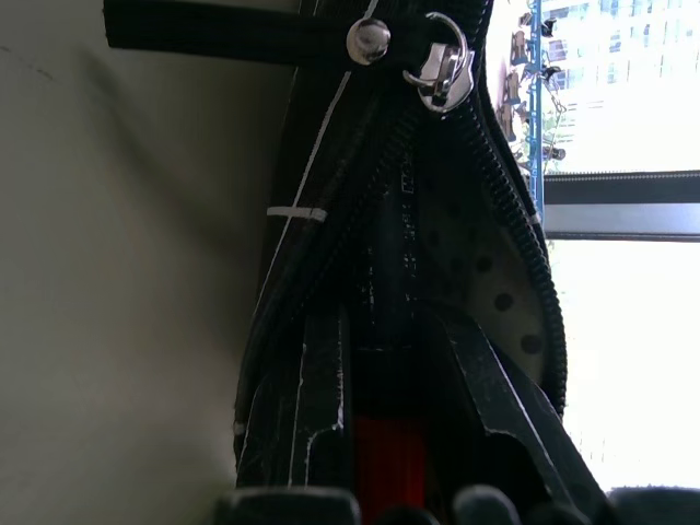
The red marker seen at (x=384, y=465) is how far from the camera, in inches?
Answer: ~3.2 inches
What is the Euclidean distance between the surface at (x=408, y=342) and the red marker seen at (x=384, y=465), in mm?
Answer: ~23 millimeters
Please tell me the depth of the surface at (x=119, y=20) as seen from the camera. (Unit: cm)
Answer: ~7.2 centimeters
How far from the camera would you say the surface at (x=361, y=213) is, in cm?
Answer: ~8.2 centimeters
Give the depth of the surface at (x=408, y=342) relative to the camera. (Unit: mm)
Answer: ~86 millimeters
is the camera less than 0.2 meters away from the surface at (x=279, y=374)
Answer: Yes
